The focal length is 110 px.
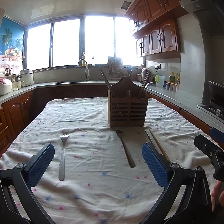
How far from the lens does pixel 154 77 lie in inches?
66.51

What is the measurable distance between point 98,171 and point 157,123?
1.094ft

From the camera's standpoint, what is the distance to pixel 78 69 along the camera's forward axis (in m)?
1.756

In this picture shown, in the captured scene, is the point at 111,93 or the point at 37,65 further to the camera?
the point at 37,65

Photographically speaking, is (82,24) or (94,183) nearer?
(94,183)

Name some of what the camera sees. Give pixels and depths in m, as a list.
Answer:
- cloth (95, 185): 0.170 m
- wooden caddy (127, 110): 0.378 m
- fork (62, 154): 0.238 m

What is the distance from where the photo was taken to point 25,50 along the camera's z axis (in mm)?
1436

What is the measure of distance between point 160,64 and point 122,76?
728 millimetres

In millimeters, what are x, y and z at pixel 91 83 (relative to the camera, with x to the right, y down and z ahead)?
(-265, -376, 1338)

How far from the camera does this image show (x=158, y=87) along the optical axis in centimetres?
121.8

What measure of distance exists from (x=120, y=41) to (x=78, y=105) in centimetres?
194.1

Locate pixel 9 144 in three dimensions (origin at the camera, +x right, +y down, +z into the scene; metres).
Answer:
(-0.982, 0.321, 0.635)

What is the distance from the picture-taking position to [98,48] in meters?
1.835

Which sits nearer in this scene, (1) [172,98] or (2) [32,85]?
(1) [172,98]

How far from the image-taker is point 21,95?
89.1cm

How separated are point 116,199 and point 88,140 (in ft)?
0.647

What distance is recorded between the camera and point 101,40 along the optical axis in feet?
5.893

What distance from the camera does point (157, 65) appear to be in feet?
5.459
